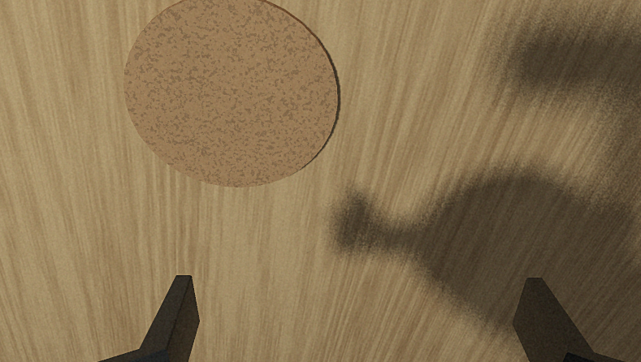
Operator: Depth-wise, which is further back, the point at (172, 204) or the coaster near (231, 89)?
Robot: the point at (172, 204)
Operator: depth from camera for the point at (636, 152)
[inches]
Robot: ~9.7 in
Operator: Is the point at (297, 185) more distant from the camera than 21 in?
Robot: no
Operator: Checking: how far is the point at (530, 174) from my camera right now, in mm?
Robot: ~252 mm
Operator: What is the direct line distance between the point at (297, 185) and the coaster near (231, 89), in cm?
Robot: ~6.4 cm
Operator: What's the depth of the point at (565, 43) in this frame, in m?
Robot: ~0.209 m
